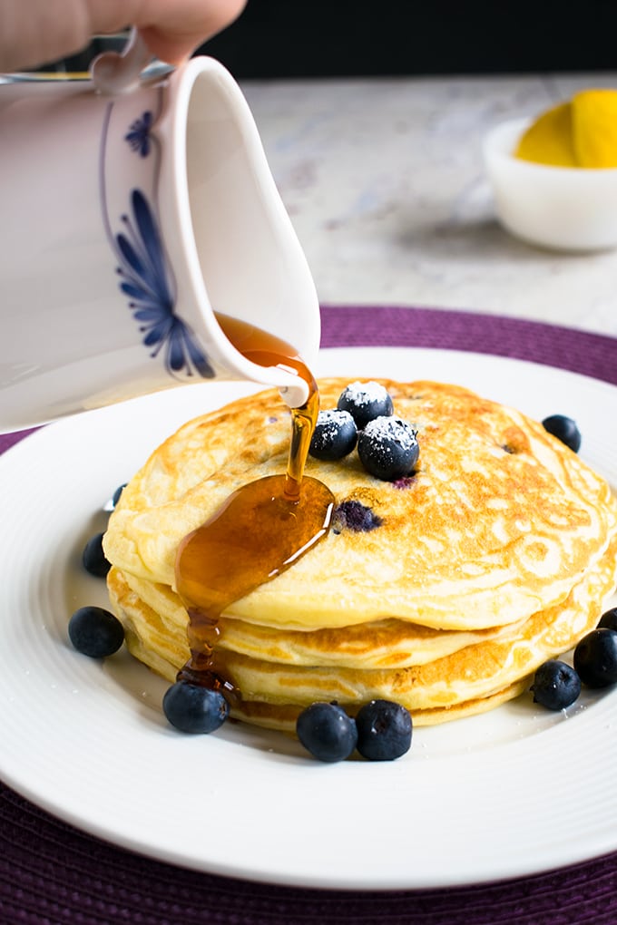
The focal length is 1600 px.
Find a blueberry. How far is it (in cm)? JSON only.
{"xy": [194, 707], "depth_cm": 35.4}
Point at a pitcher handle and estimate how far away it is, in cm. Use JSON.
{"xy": [122, 65], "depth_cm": 31.0}
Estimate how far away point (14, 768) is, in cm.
33.6
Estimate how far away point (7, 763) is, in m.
0.34
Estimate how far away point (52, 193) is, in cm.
30.2
